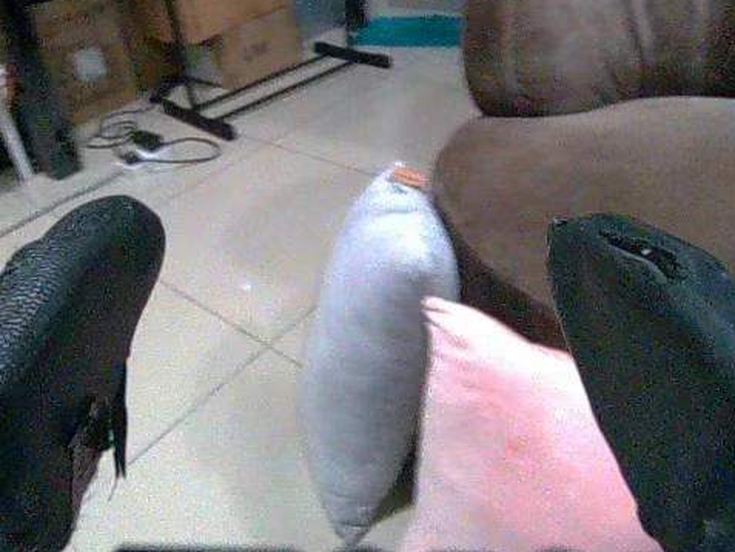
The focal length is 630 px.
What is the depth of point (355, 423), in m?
0.727
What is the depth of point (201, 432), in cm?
93.5
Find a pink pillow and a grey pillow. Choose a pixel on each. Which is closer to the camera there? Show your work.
Pink pillow: pixel (520, 478), depth ≈ 52.2 cm
Grey pillow: pixel (393, 259), depth ≈ 65.0 cm
Comparison: 52.2 < 65.0
Closer: pink pillow
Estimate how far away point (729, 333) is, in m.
0.066
